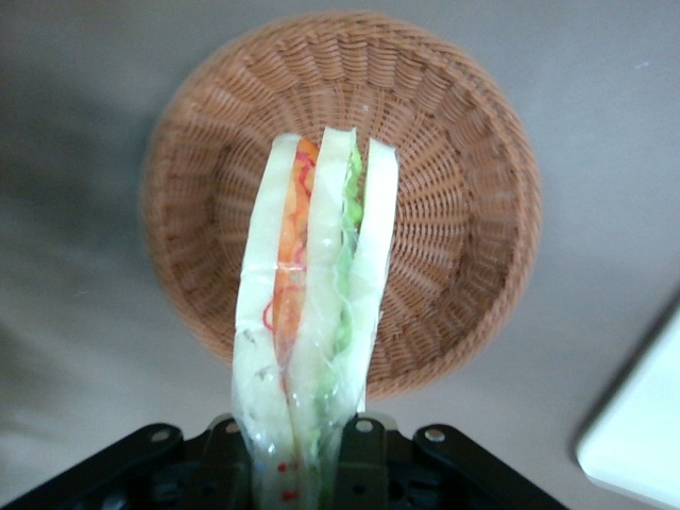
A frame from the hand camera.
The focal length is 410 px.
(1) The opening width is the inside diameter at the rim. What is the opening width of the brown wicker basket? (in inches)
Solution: 10.4
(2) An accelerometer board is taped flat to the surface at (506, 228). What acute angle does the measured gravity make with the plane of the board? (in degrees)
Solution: 30
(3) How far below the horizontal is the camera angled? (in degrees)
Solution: 72
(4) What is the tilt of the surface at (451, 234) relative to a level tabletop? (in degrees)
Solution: 8
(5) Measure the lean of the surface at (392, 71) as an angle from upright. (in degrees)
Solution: 32
